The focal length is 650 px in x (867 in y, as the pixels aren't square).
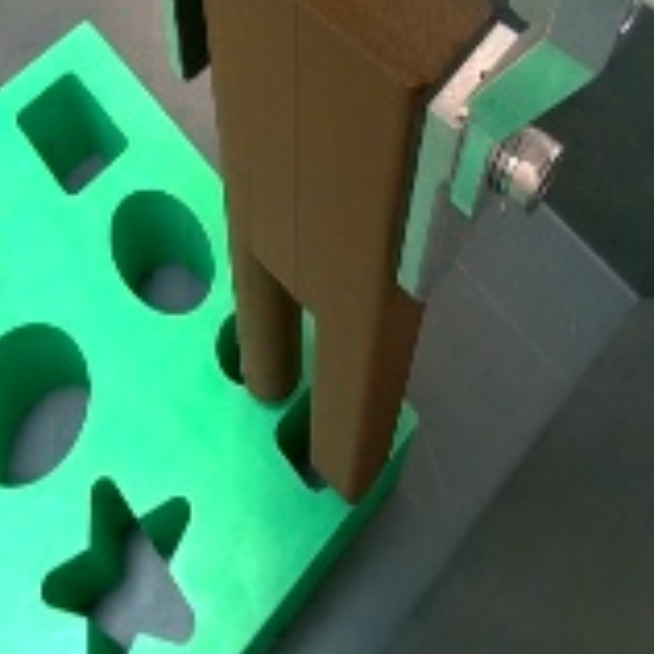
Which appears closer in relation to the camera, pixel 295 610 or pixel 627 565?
pixel 627 565

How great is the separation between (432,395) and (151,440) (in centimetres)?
13.5

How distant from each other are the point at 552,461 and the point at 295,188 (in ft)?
0.623

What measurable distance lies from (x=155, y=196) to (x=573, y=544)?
0.203 m

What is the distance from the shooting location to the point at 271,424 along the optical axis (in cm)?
24.9

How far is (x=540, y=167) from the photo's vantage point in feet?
0.339

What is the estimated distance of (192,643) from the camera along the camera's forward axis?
0.727 ft

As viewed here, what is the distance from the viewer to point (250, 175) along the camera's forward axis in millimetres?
155

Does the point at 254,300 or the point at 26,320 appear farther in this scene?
the point at 26,320

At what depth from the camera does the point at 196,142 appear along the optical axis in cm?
35.8

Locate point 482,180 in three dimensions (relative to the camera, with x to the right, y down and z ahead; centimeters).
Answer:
(2.5, -1.8, 10.7)

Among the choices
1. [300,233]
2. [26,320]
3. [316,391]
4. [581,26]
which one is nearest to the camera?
[581,26]

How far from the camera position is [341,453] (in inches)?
7.93

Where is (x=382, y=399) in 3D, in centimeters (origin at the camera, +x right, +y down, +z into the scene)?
(1.5, 1.4, 17.8)

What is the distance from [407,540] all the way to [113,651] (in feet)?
0.415

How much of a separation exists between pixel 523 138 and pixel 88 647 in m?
0.195

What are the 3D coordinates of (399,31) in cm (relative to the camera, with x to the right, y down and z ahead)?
(1.2, -3.7, 10.8)

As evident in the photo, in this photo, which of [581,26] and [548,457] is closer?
[581,26]

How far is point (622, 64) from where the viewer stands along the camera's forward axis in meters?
0.287

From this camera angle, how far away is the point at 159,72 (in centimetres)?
37.5

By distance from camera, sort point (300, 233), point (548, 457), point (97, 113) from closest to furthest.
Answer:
point (300, 233)
point (548, 457)
point (97, 113)

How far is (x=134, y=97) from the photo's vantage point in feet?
0.994

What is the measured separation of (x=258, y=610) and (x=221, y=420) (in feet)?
0.179
